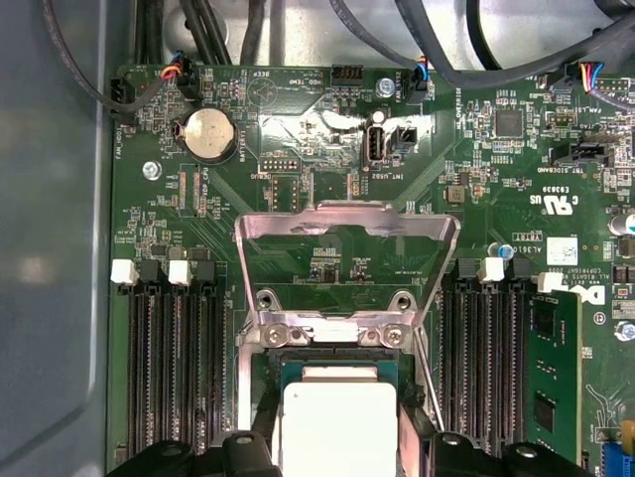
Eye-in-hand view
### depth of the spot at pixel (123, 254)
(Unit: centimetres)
15.8 centimetres

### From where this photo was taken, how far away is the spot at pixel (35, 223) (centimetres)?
11.7 centimetres

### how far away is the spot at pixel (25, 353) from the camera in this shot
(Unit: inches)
4.5 inches

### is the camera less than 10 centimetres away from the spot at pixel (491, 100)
No

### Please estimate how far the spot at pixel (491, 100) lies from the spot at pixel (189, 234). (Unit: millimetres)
137 millimetres

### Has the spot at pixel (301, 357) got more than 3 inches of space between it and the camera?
Yes

